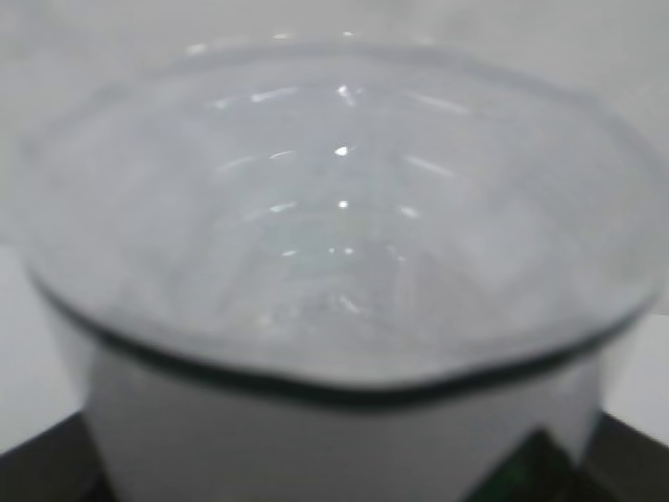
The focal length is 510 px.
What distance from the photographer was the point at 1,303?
0.325 m

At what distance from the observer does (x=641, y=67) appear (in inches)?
11.22

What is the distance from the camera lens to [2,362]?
11.19 inches

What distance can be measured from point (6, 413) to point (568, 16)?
13.94 inches

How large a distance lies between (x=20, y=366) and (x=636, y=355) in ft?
1.158

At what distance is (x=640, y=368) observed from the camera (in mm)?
301

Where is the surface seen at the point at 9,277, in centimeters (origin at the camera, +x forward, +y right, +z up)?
(34.7, -21.9, -3.1)

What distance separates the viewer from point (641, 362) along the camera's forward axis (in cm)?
30.5

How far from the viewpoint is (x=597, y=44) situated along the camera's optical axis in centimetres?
28.1

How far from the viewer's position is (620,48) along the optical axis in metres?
0.281

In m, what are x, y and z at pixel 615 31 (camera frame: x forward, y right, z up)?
(0.277, 0.149, 0.107)

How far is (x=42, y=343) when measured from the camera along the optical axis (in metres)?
0.298

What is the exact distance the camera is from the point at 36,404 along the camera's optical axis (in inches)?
10.30

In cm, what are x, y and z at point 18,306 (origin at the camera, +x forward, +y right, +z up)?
(32.3, -19.9, -4.7)
